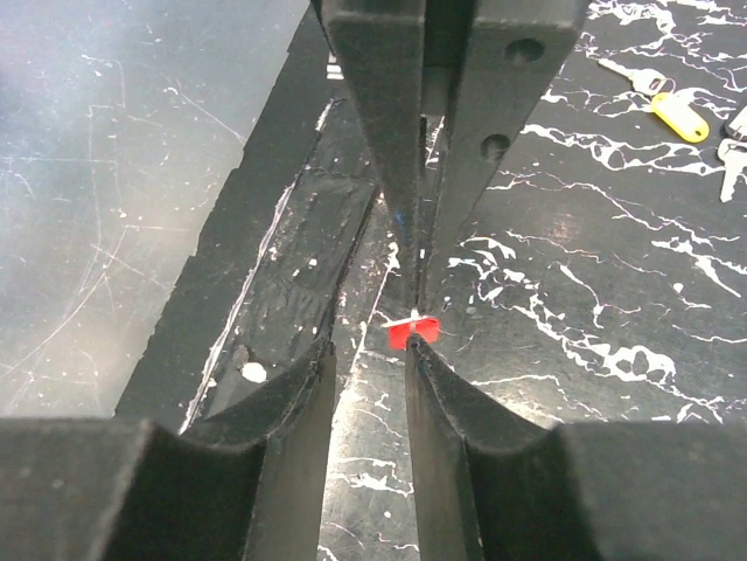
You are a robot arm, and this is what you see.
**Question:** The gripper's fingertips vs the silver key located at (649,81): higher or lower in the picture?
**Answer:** lower

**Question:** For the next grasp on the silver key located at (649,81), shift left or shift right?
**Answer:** right

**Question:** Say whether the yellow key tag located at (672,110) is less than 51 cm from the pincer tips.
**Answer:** yes

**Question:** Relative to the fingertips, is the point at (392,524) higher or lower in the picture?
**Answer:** lower

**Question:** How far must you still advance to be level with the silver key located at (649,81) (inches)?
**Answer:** roughly 11.0 in

